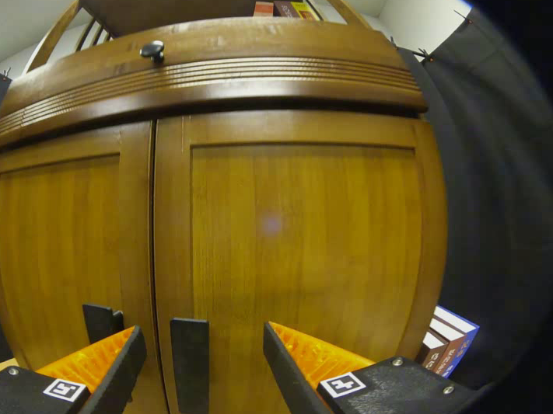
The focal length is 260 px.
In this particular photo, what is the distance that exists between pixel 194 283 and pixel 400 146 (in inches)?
9.66

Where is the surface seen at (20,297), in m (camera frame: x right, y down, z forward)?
(-0.316, 0.142, 0.169)

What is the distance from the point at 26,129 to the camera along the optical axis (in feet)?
0.583

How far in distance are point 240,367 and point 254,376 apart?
2.0cm

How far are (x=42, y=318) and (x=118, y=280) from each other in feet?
0.504

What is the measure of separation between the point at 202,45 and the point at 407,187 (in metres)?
0.272

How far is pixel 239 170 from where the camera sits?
21.0cm

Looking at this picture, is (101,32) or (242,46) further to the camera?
(101,32)

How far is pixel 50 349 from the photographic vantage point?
0.172 metres

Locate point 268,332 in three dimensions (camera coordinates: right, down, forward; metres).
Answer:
(0.001, 0.090, 0.141)

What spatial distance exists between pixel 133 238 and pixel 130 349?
131mm

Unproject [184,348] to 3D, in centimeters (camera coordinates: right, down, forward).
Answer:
(-6.4, 13.0, 15.9)

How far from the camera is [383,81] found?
228mm

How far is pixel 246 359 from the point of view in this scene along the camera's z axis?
19.7 centimetres

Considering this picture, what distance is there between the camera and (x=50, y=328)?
0.176 meters

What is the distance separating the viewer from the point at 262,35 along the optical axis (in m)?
0.225

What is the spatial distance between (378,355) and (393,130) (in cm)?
25.6

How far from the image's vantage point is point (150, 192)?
20.5 cm

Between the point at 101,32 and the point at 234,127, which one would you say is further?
the point at 101,32

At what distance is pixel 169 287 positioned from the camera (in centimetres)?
19.6

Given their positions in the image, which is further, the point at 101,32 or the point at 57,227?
the point at 101,32
